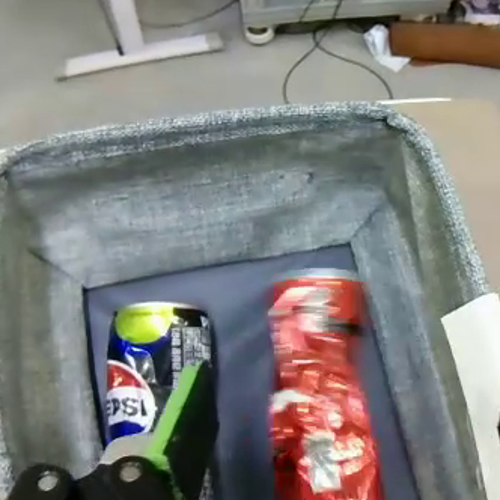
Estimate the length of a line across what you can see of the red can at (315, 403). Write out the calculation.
True span ≈ 4.5 cm
Endpoints: (269, 408), (365, 398)
Apparent span = √((365 − 269)² + (408 − 398)²) = 97 px
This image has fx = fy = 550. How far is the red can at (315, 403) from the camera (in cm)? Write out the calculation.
Depth = focal length × true span / apparent span = 550 × 4.5 / 97 = 25.5 cm
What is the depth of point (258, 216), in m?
0.30
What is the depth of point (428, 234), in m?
0.28
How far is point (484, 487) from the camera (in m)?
0.25
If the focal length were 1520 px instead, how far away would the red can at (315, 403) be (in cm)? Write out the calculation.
Depth = focal length × true span / apparent span = 1520 × 4.5 / 97 = 70.5 cm
